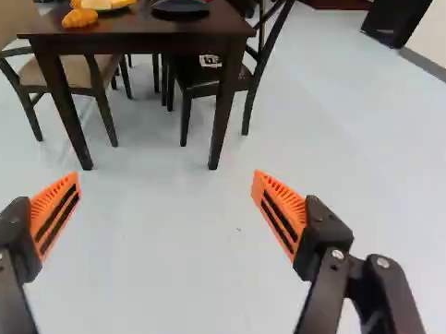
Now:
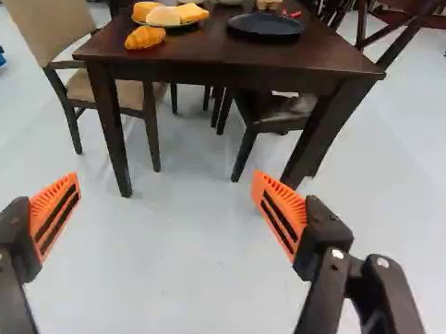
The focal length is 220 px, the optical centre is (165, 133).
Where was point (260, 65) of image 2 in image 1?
[170, 33]
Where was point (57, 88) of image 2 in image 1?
[9, 75]
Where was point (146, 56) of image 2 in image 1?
[81, 32]
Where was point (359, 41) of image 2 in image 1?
[262, 17]
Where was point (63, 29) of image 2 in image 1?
[10, 21]
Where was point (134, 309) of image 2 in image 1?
[100, 252]
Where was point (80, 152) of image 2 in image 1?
[41, 139]
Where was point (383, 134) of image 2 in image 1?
[303, 97]
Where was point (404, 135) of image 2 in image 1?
[320, 96]
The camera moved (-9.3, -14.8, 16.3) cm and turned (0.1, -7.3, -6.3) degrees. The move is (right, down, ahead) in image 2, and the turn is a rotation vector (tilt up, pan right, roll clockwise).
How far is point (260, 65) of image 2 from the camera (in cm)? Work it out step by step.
Same point in image 1: (170, 33)
Lens distortion: small
Without the rotation = (170, 33) rotated by (-0.1, 7.3, 6.3) degrees = (209, 35)
Shift in x = 209 - 260 = -51 px
Pixels from centre = 209 - 165 = 44 px
Depth = (focal length * move right - pixels from centre * move ahead) / shift = (220 * (-9.3) - 44 * 16.3) / (-51) = (-2046 - 717.2) / (-51) = -2763.2 / (-51) = 54.2 cm
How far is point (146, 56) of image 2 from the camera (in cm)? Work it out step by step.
Same point in image 1: (81, 32)
Lens distortion: small
Without the rotation = (81, 32) rotated by (-0.1, 7.3, 6.3) degrees = (123, 29)
Shift in y = 29 - 56 = -27 px
Pixels from centre = 29 - 133 = -104 px
Depth = (focal length * move down - pixels from centre * move ahead) / shift = (220 * (-14.8) - (-104) * 16.3) / (-27) = (-3256 - (-1695.2)) / (-27) = -1560.8 / (-27) = 57.8 cm
